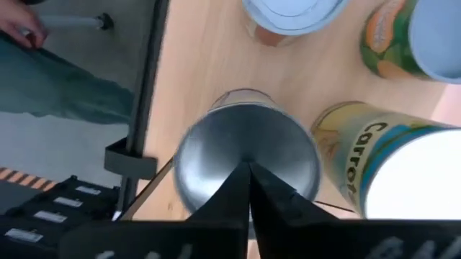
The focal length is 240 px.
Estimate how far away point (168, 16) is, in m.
0.210
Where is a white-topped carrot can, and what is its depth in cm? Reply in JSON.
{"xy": [392, 179], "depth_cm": 11.0}
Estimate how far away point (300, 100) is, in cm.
20.3
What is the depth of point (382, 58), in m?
0.161
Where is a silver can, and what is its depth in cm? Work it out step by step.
Pixel: (245, 155)
Edges: (174, 155), (312, 141)
Span in pixels = sqrt((312 - 174)^2 + (155 - 141)^2) = 139 px
True span ≈ 6.5 cm
Depth = focal length * true span / span in pixels = 240 * 6.5 / 139 = 11.2 cm
